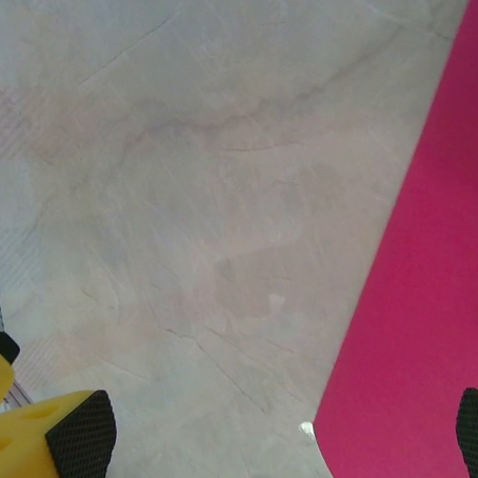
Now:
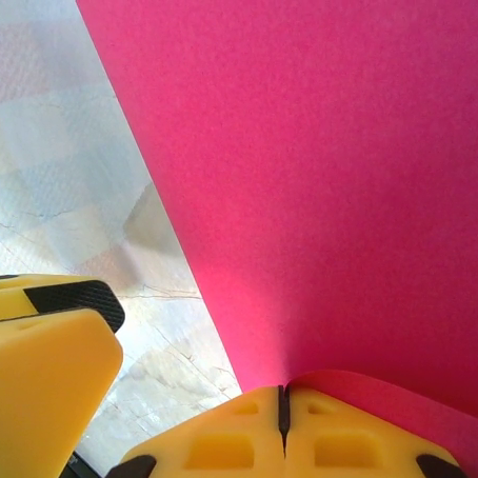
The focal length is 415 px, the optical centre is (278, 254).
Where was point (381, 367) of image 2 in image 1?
out of view
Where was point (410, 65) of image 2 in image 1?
out of view
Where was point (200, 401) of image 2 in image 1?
out of view
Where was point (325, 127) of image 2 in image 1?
out of view
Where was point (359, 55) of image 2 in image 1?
out of view
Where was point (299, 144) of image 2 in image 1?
out of view
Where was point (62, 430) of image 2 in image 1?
out of view
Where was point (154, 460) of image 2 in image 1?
on the gripper
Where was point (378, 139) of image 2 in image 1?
out of view
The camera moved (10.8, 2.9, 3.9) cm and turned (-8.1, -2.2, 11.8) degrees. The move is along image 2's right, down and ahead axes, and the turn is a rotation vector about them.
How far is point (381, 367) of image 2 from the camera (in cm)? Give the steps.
Match in image 1: out of view, so can't triangulate
Depth ~ 7.2 cm
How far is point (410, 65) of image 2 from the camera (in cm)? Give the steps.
Match in image 1: out of view, so can't triangulate
Depth ~ 4.8 cm
